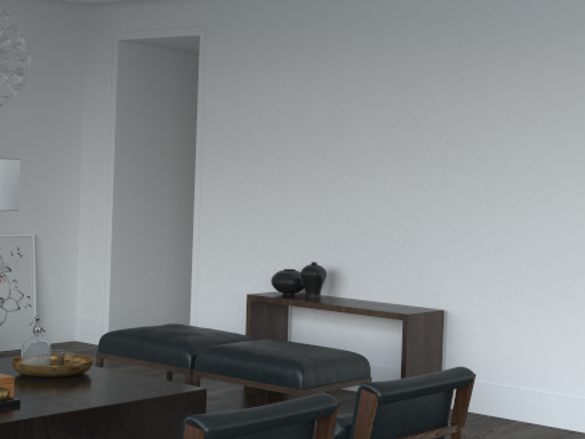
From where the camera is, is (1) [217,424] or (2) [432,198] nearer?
(1) [217,424]

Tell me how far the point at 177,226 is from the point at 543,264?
4058mm

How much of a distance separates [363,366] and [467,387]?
1877 mm

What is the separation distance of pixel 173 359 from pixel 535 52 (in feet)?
9.11

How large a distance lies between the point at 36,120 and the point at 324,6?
2748mm

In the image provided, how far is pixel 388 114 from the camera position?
7729 mm

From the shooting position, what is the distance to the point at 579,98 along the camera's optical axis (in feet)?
22.2

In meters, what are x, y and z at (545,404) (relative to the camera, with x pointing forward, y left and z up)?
(6.92, -1.50, -1.10)

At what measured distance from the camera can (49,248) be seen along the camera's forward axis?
973cm

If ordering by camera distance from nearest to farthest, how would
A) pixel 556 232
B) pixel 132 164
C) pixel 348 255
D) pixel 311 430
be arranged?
pixel 311 430 < pixel 556 232 < pixel 348 255 < pixel 132 164

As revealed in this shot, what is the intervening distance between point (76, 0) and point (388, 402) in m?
5.83

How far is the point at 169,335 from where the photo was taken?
708 centimetres

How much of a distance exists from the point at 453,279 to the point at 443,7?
1.72 m

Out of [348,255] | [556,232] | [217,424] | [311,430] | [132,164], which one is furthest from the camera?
[132,164]

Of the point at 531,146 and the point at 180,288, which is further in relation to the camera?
the point at 180,288

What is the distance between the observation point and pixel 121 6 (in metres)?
9.56

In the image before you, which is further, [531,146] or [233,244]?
[233,244]

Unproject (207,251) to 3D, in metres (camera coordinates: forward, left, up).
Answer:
(8.91, 0.62, -0.24)

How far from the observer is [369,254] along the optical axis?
25.7 feet

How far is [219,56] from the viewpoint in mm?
8809

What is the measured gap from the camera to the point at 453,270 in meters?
7.38

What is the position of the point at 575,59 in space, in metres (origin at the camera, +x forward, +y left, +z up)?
(6.77, -1.65, 0.94)

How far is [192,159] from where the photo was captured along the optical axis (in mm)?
10242
